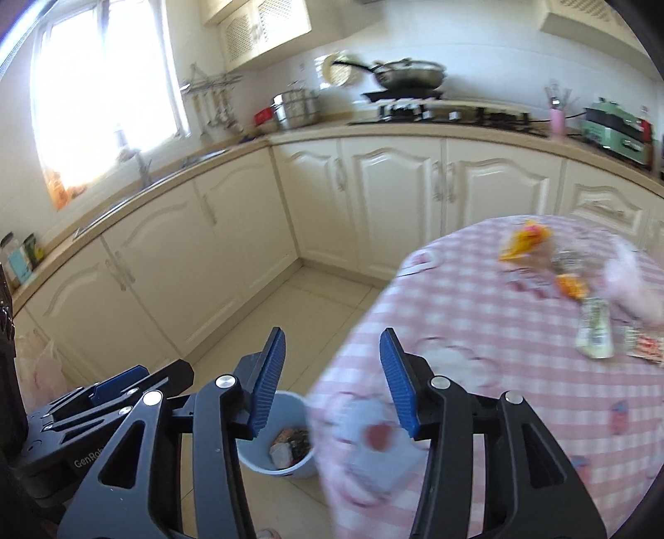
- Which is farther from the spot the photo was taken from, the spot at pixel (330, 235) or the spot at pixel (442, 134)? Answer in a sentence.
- The spot at pixel (330, 235) is farther.
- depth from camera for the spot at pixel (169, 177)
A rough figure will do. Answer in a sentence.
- The spot at pixel (169, 177) sits about 80 centimetres away.
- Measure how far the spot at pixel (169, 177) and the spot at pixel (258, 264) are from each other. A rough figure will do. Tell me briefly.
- Roughly 62 centimetres in a straight line.
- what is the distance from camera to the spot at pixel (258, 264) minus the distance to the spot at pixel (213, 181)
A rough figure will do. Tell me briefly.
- About 33 centimetres further away.
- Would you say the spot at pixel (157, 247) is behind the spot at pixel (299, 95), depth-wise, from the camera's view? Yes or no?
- No
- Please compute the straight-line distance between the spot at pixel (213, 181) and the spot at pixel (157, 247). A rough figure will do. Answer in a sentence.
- I'd say 35 centimetres.
